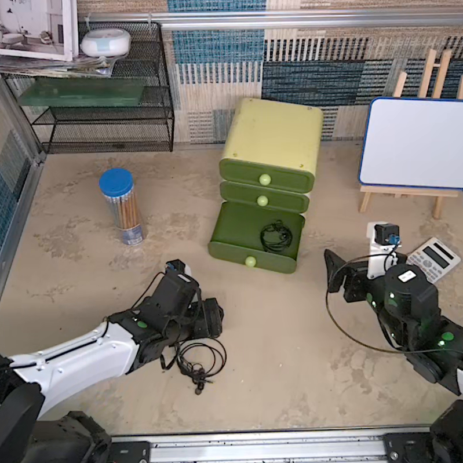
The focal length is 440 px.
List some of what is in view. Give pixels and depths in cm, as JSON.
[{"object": "black earphones large loop", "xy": [263, 232], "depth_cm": 103.5}, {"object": "black earphones round coil", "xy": [274, 236], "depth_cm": 103.3}, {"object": "green three-drawer cabinet", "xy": [268, 164], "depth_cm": 88.9}, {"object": "black wire shelf rack", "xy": [129, 109], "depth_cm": 116.8}, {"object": "blue-lid pencil canister", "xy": [116, 185], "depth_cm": 88.7}, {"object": "small whiteboard on easel", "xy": [413, 146], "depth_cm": 99.6}]
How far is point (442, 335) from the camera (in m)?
0.620
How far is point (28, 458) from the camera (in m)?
0.503
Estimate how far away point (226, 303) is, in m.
0.951
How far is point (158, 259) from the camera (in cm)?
100.8
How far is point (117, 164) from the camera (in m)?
1.202
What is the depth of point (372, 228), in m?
0.718
